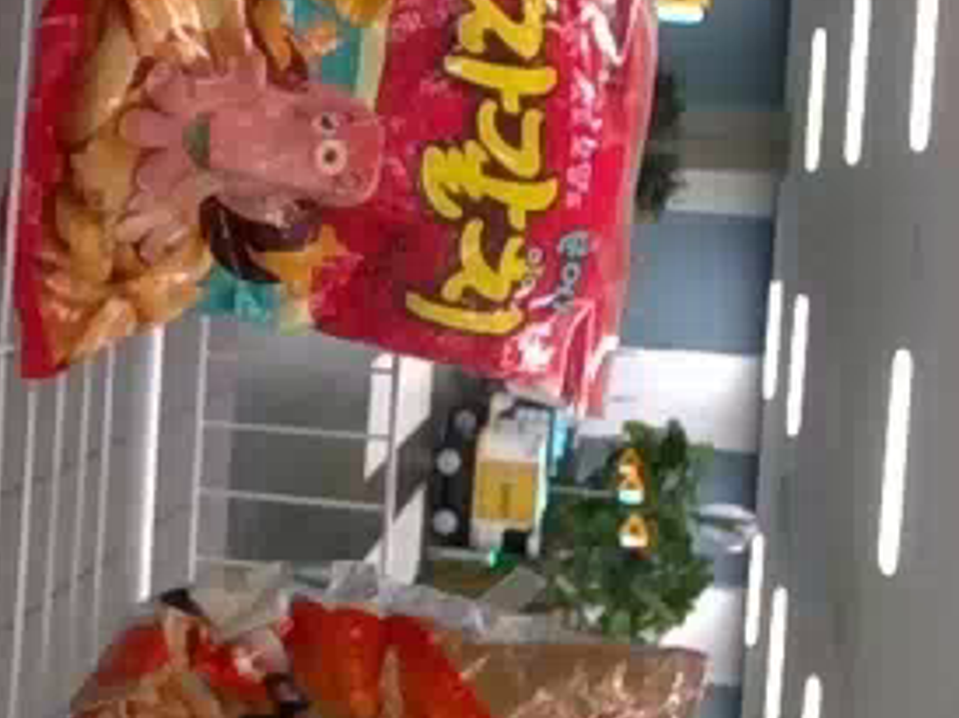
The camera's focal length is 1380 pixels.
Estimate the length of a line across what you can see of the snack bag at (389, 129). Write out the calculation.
Physical size ≈ 20.8 cm
Opposite edges: (34, 98), (637, 151)
Size in pixels = √((637 − 34)² + (151 − 98)²) = 605 px
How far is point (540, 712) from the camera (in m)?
0.390
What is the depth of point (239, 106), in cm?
41.6
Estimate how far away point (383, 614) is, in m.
0.420
